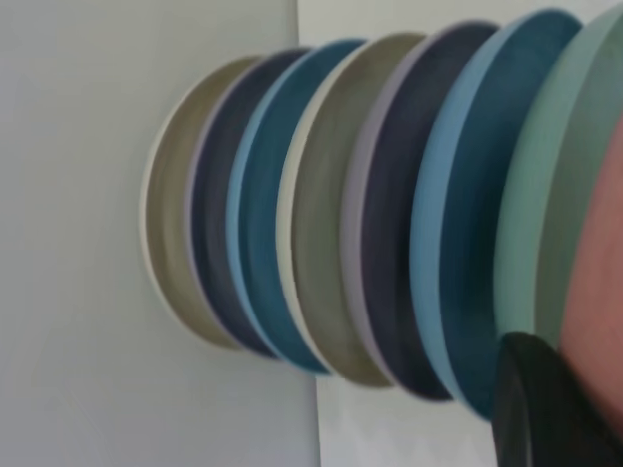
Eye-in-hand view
In this photo, of the spot at pixel [74, 364] and the spot at pixel [281, 449], the one closer to the camera is the spot at pixel [74, 364].
In this image, the depth of the spot at pixel [266, 437] is roughly 20.5 in.
A string stretched from the spot at pixel [269, 459] to the spot at pixel [281, 449] would measure 0.6 in.
The z-distance from the camera to the spot at pixel [165, 171] is 14.1 in.
The distance separating the spot at pixel [419, 101] and the spot at pixel [266, 437] is roughly 13.9 in.
Of the spot at pixel [574, 183] and the spot at pixel [269, 459], the one nearer the lens is the spot at pixel [574, 183].
The z-distance from the camera to the spot at pixel [419, 101] is 10.6 in.
